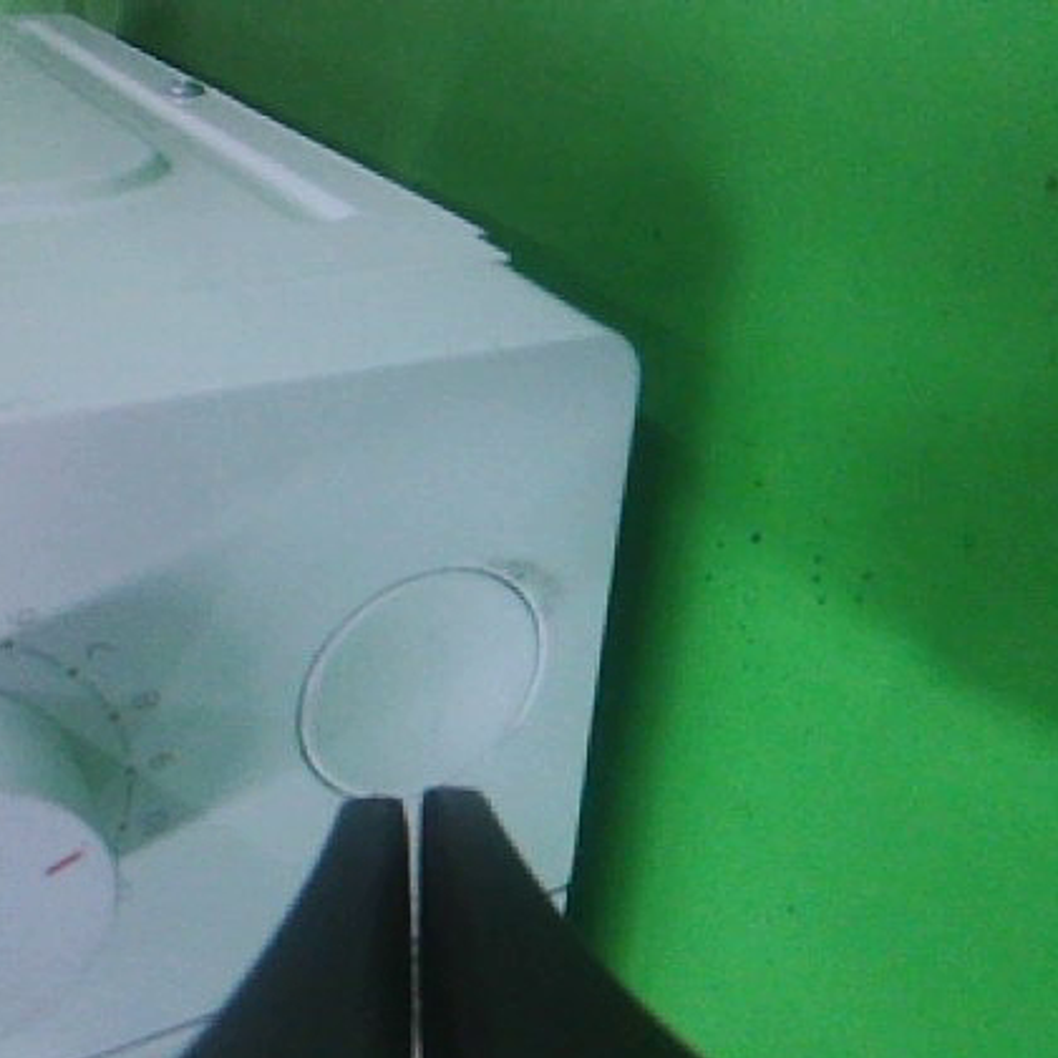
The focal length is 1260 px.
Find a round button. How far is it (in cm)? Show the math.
Pixel: (421, 676)
Opposite edges: (332, 784), (510, 581)
Size in the image = √((510 − 332)² + (784 − 581)²) = 270 px
True size ≈ 3.4 cm
Depth = focal length × true size ÷ size in the image = 1260 × 3.4 ÷ 270 = 15.9 cm
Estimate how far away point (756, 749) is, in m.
0.167
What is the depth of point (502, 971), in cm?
8.5
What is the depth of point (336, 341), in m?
0.147
